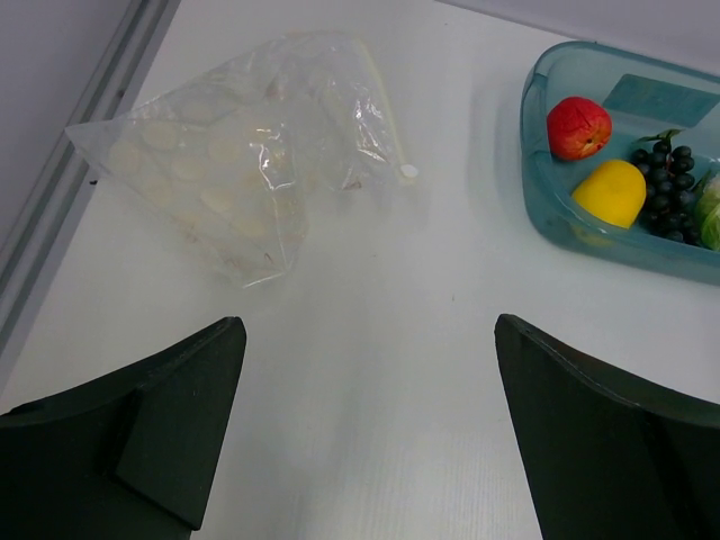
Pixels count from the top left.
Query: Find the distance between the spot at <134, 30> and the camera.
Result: approximately 501 mm
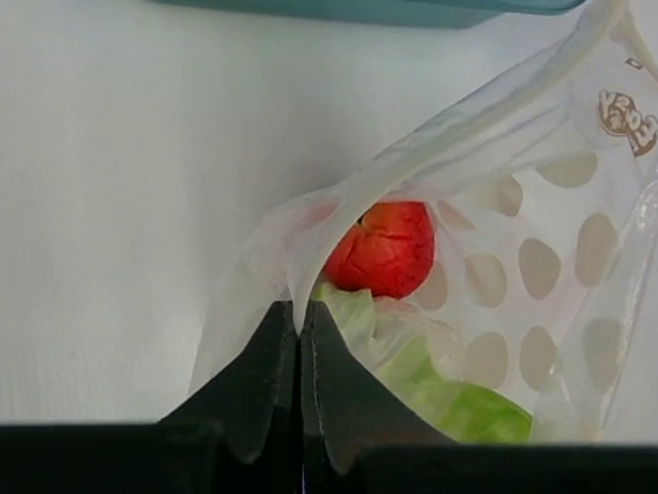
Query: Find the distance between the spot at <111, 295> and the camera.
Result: approximately 309 mm
